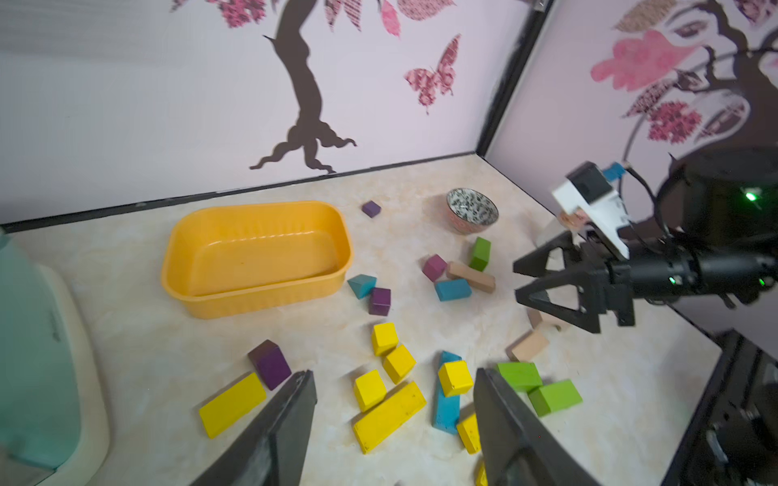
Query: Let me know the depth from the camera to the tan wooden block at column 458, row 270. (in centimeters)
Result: The tan wooden block at column 458, row 270 sits about 51.2 cm away.
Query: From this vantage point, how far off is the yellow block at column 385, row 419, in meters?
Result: Roughly 0.323 m.
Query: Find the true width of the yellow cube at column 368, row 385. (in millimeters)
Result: Somewhere near 35 mm.
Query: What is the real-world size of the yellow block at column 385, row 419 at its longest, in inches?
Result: 3.6 in end to end.
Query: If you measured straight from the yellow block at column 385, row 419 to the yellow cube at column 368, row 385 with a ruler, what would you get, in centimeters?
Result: Roughly 4.0 cm in a straight line.
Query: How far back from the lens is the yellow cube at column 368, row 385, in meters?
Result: The yellow cube at column 368, row 385 sits about 0.330 m away.
